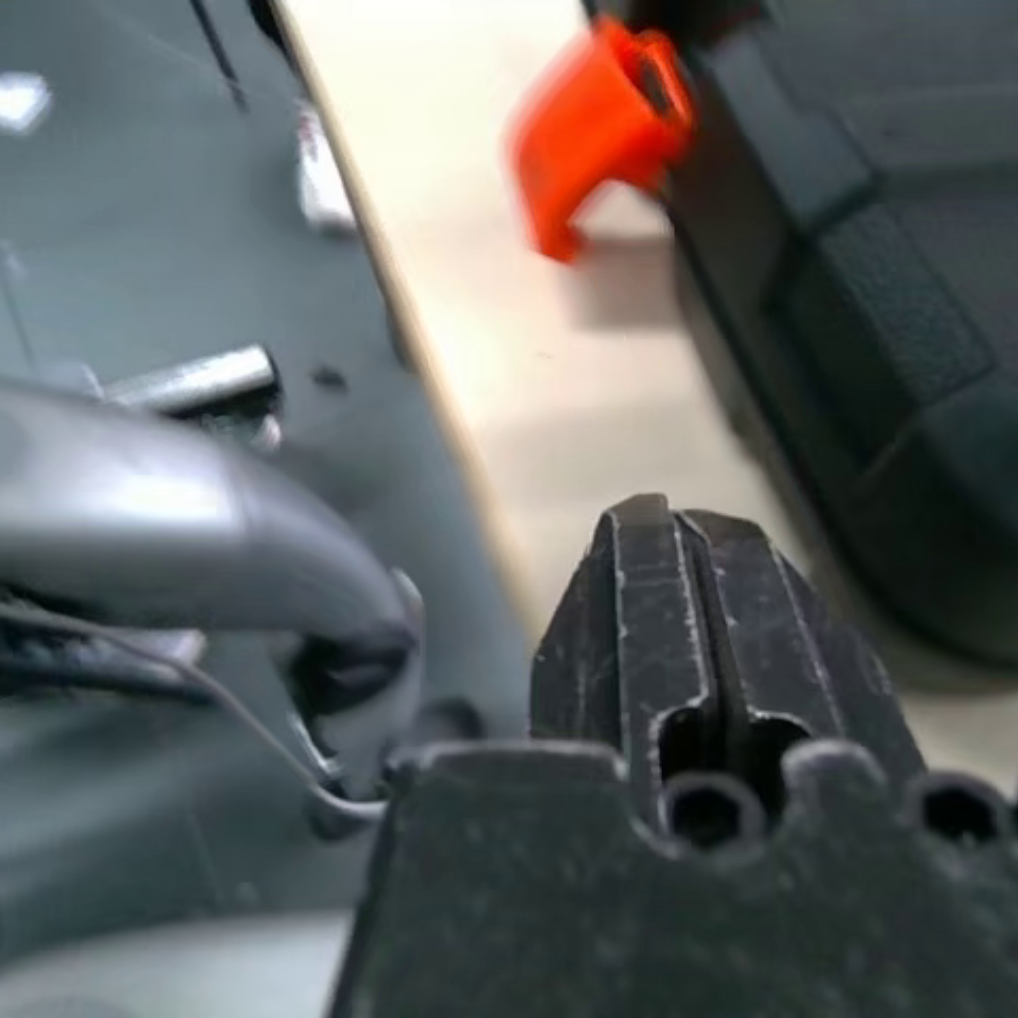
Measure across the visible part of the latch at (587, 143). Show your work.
True span ≈ 4.5 cm
Endpoints: (522, 209), (678, 53)
Apparent span = √((678 − 522)² + (209 − 53)²) = 221 px
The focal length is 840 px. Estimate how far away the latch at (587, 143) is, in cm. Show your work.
Depth = focal length × true span / apparent span = 840 × 4.5 / 221 = 17.1 cm
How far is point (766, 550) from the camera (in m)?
0.082
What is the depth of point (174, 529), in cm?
38.8
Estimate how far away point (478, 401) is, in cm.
16.8
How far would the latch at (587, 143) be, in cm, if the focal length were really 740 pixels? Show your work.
Depth = focal length × true span / apparent span = 740 × 4.5 / 221 = 15.1 cm
